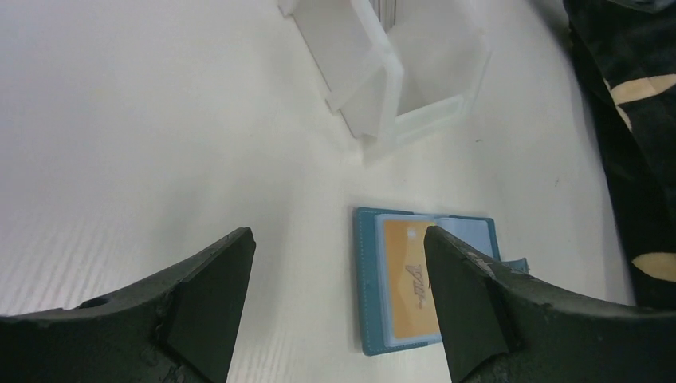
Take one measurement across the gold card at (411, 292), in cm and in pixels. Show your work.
Physical span ≈ 8.4 cm
Opposite edges: (408, 221), (414, 336)
Span in the image = sqrt((414 - 408)^2 + (336 - 221)^2) = 115 px
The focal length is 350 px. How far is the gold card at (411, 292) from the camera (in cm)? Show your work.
Depth = focal length * physical span / span in the image = 350 * 8.4 / 115 = 25.6 cm
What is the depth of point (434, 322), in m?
0.26
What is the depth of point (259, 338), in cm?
20.8
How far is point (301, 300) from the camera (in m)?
0.23
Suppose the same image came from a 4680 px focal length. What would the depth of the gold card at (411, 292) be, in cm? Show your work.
Depth = focal length * physical span / span in the image = 4680 * 8.4 / 115 = 341.8 cm
